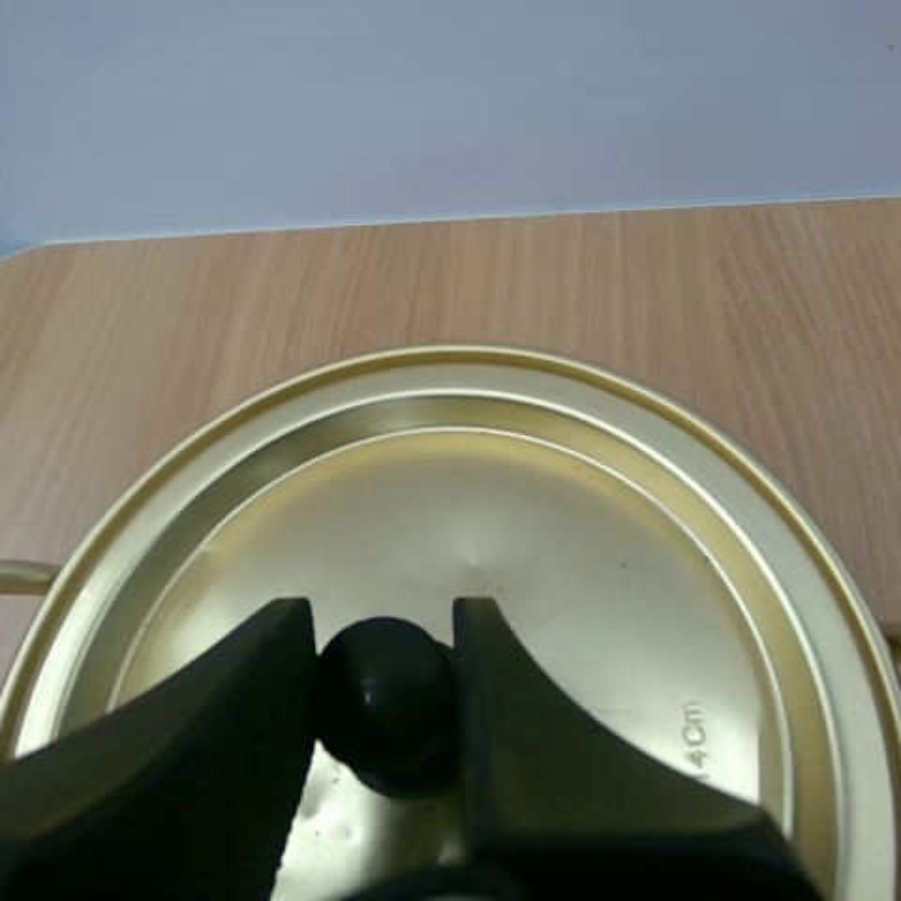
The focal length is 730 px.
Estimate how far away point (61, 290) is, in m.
0.276
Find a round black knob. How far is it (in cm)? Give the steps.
Pixel: (389, 704)
Opposite edges: (386, 618), (386, 796)
Apparent size = 796 - 618 = 178 px
True size ≈ 2.8 cm
Distance from the camera = focal length × true size / apparent size = 730 × 2.8 / 178 = 11.5 cm
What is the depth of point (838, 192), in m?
0.255
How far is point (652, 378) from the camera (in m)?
0.224
